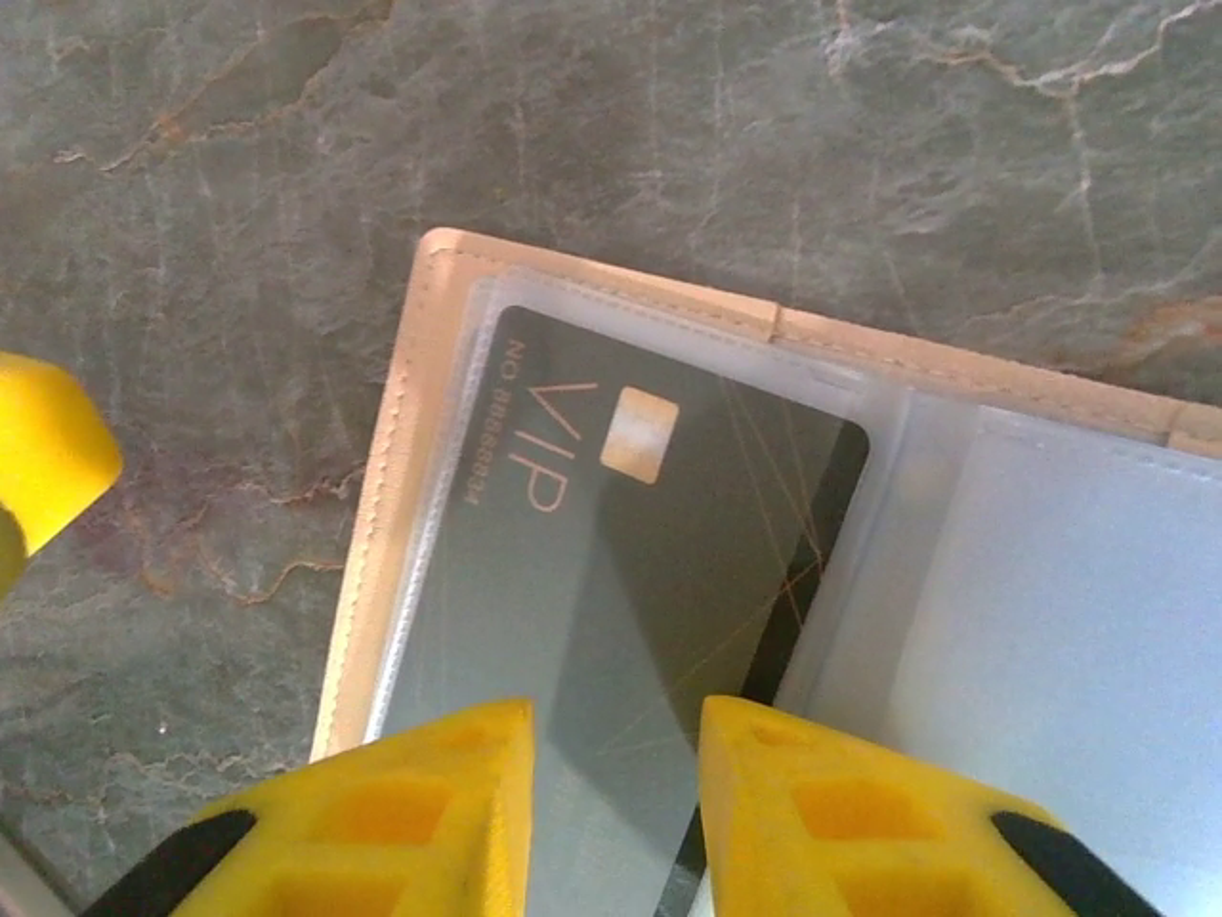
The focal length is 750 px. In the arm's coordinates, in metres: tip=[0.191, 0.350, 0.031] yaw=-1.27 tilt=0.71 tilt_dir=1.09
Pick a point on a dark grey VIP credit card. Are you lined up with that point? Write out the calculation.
Dark grey VIP credit card: pixel (631, 516)
Spot straight below the gripper: (649, 716)
Offset right in the image ≈ -0.002 m
Offset up in the image ≈ 0.027 m
Image right, in the arm's axes = (cos(yaw), sin(yaw)) = (cos(-1.27), sin(-1.27)) = (0.296, -0.955)
Image up, in the arm's axes = (-sin(yaw), cos(yaw)) = (0.955, 0.296)
Move = offset right · image right + offset up · image up = -0.002 · (0.296, -0.955) + 0.027 · (0.955, 0.296) = (0.025, 0.010) m
New position = tip + move = (0.191, 0.350) + (0.025, 0.010) = (0.216, 0.360) m
Length of the move = √(0.025² + 0.010²) = 0.027 m
Lined up (within 0.02 m)? 0.027 ≥ 0.02, so no
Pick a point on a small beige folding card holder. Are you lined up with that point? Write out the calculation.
Small beige folding card holder: pixel (379, 554)
Spot straight below the gripper: (649, 716)
Offset right in the image ≈ -0.055 m
Offset up in the image ≈ 0.018 m
Image right, in the arm's axes = (cos(yaw), sin(yaw)) = (cos(-1.27), sin(-1.27)) = (0.296, -0.955)
Image up, in the arm's axes = (-sin(yaw), cos(yaw)) = (0.955, 0.296)
Move = offset right · image right + offset up · image up = -0.055 · (0.296, -0.955) + 0.018 · (0.955, 0.296) = (0.001, 0.058) m
New position = tip + move = (0.191, 0.350) + (0.001, 0.058) = (0.192, 0.408) m
Length of the move = √(0.001² + 0.058²) = 0.058 m
Lined up (within 0.02 m)? 0.058 ≥ 0.02, so no
